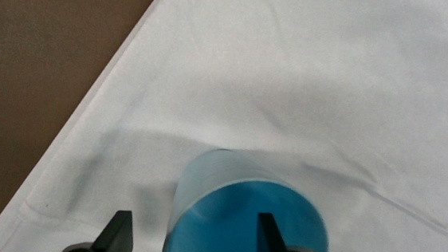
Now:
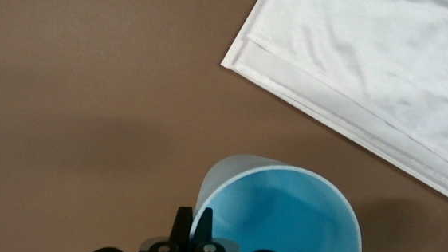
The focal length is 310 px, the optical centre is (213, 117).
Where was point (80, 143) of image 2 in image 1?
out of view
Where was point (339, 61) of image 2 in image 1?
out of view
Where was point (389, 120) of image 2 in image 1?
out of view
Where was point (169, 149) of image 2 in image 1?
out of view
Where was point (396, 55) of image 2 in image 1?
hidden
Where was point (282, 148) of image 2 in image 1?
out of view
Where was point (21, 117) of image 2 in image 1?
out of view
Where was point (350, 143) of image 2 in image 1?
out of view
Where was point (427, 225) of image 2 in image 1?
out of view
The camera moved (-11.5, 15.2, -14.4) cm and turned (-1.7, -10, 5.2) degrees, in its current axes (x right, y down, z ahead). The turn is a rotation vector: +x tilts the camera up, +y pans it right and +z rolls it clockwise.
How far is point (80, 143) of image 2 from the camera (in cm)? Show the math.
Match in image 1: out of view, so can't triangulate
Depth by eye: about 38.9 cm
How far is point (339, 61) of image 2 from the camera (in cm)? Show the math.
Match in image 1: out of view, so can't triangulate
Depth by eye: about 36.6 cm
